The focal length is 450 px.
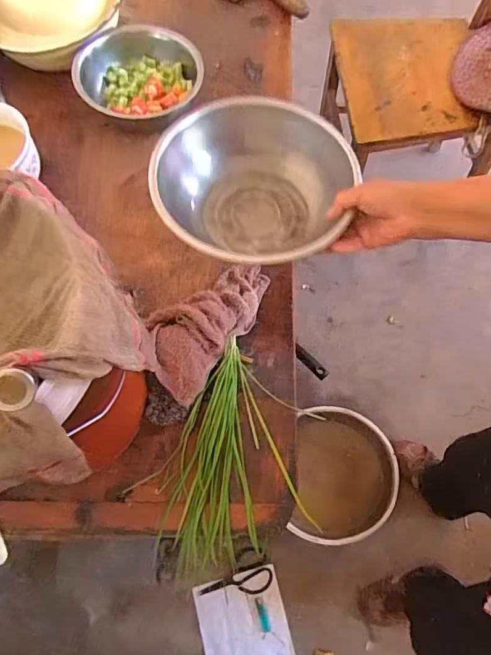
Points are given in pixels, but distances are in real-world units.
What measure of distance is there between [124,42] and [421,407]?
1.02 meters

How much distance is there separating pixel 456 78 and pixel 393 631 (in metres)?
1.27

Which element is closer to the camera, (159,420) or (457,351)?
(159,420)

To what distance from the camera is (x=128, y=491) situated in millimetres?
560

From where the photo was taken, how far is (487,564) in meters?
0.97

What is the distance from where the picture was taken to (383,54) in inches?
45.33

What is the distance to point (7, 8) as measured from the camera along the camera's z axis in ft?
2.62

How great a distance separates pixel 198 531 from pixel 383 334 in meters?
0.89

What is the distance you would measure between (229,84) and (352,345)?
0.72m

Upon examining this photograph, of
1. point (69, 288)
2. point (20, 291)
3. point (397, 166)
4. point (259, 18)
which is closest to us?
point (69, 288)

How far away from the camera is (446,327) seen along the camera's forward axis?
4.137 ft

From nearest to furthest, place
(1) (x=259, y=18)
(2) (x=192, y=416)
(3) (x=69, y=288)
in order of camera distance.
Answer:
(3) (x=69, y=288) < (2) (x=192, y=416) < (1) (x=259, y=18)

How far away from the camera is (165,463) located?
0.57 meters

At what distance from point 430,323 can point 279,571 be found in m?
0.78

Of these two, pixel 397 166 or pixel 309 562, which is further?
pixel 397 166

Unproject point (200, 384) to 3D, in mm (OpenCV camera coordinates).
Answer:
(-57, 76, 587)

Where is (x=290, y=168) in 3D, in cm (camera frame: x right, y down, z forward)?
(6.0, -20.3, 60.8)

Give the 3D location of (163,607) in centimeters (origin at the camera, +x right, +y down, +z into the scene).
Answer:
(-18.9, 64.6, 99.9)

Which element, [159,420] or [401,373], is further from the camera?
[401,373]

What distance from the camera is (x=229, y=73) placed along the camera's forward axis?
0.89m

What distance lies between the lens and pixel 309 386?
4.015ft

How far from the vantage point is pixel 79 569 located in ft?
3.28

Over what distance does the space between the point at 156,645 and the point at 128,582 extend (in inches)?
5.80
